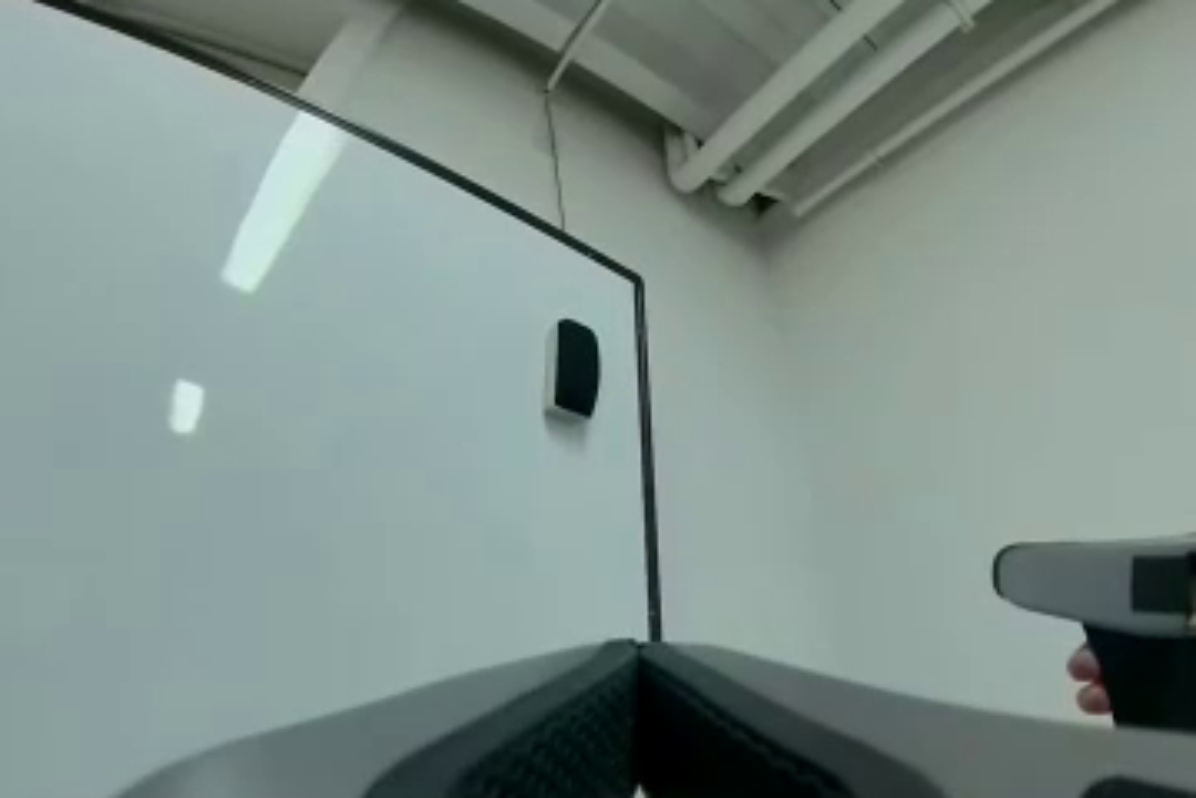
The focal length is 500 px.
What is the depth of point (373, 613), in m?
0.351
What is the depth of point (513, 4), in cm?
115.6
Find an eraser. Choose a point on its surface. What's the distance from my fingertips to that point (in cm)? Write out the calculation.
Where the fingertips would meet: pixel (673, 640), depth ≈ 11.0 cm
Eraser: pixel (573, 367), depth ≈ 55.7 cm
Ahead = object depth - fingertip depth = 55.7 - 11.0 = 44.7 cm
Right of the fingertips ≈ -8.2 cm
Down from the fingertips ≈ -10.1 cm
Straight-line distance = sqrt(ahead^2 + right^2 + down^2) = sqrt(44.7^2 + (-8.2)^2 + (-10.1)^2) = 46.6 cm
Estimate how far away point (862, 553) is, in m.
1.341
